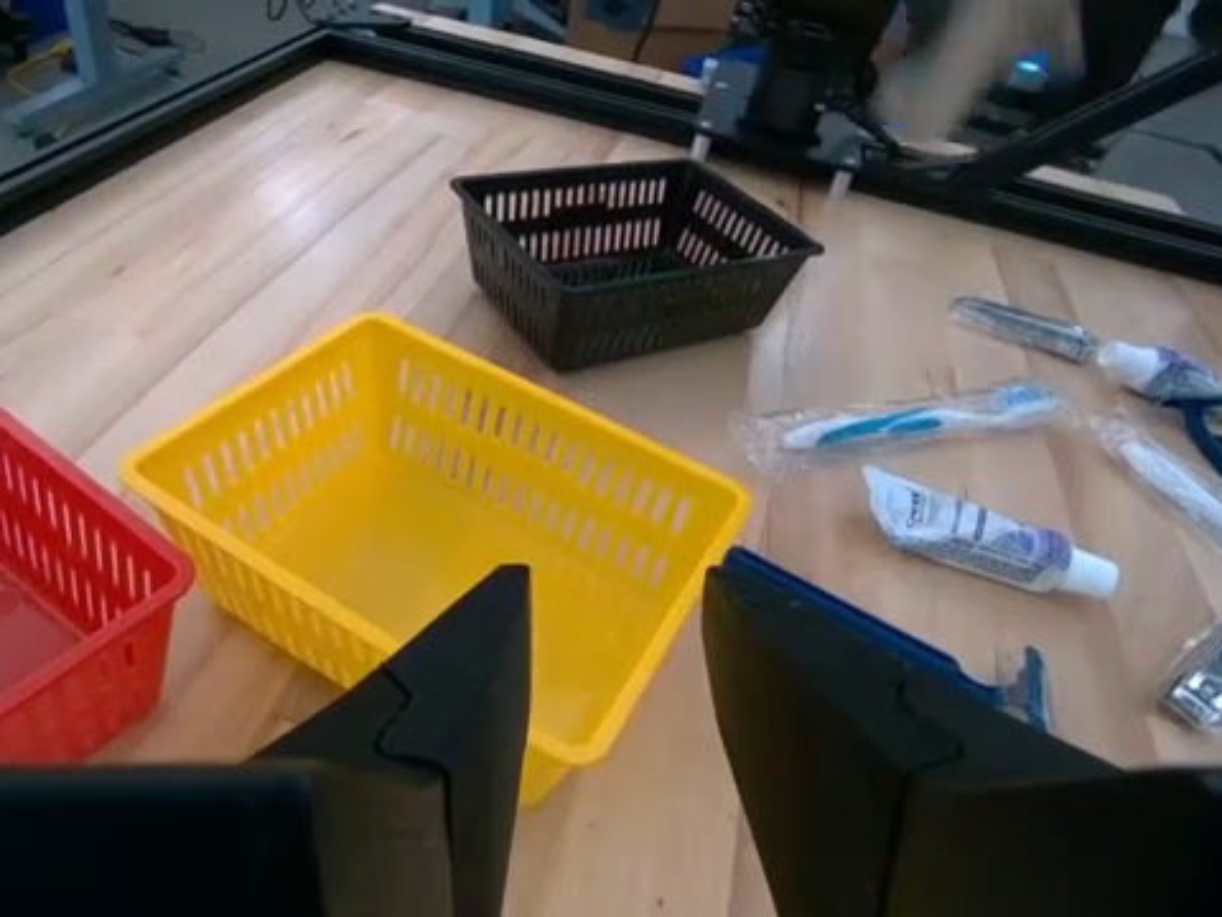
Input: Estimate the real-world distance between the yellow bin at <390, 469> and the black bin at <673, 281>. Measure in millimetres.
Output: 150 millimetres
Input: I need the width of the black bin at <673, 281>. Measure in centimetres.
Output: 17 centimetres
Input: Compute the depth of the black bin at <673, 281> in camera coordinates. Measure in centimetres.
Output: 36 centimetres
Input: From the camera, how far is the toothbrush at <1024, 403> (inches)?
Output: 16 inches
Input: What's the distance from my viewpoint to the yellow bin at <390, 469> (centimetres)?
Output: 32 centimetres
